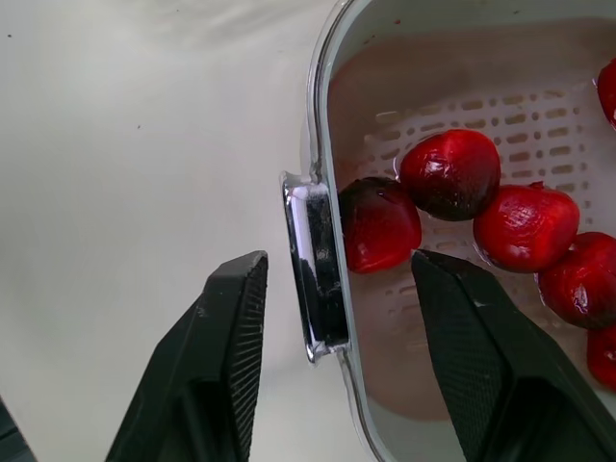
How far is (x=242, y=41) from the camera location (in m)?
0.157

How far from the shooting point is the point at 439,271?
3.53 inches

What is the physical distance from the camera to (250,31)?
15.7 centimetres

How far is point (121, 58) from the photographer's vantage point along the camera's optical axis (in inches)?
6.06

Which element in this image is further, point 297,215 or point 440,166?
point 440,166

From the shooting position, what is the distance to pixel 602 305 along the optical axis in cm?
12.0

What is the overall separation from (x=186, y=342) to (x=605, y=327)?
5.46 inches

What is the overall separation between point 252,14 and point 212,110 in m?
0.044

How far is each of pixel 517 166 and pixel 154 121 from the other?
0.488ft

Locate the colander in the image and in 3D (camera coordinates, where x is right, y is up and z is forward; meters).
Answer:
(453, 107), at (0.057, 0.049, 0.147)

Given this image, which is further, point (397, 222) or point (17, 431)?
point (17, 431)

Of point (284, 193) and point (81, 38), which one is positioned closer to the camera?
point (284, 193)

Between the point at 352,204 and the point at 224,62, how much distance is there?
0.301 feet

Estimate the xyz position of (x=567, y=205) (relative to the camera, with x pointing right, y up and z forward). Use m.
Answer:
(0.083, 0.008, 0.118)

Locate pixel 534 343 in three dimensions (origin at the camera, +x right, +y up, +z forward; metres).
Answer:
(0.038, -0.019, 0.062)

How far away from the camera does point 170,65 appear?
0.510 feet

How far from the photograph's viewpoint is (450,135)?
117mm

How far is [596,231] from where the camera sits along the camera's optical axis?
145 mm
